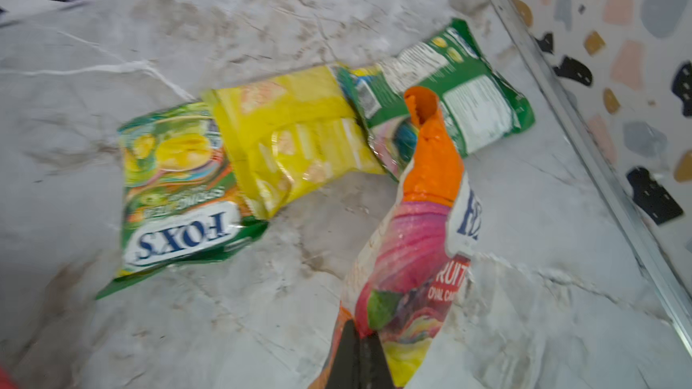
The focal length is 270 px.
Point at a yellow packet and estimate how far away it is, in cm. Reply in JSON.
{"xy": [294, 138], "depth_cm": 22.5}
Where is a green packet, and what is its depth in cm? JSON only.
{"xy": [190, 220], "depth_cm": 22.8}
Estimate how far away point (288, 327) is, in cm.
23.0
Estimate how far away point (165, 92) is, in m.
0.303
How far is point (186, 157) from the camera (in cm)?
24.7
